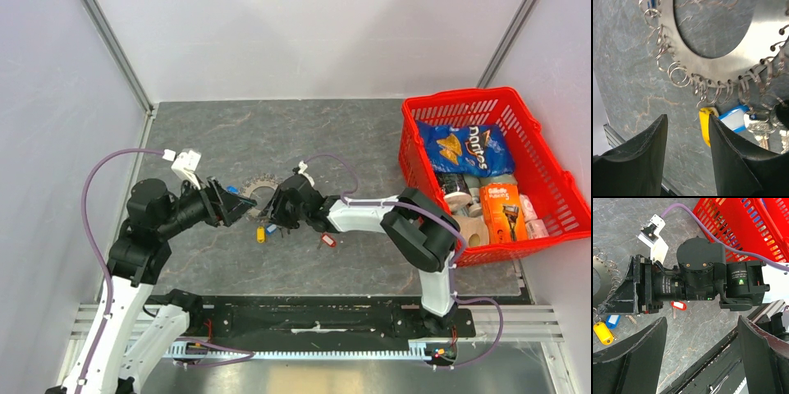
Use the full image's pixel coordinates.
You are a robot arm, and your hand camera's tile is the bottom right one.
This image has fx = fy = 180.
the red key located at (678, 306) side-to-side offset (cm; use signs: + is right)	-6.7
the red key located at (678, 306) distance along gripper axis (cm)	20.5
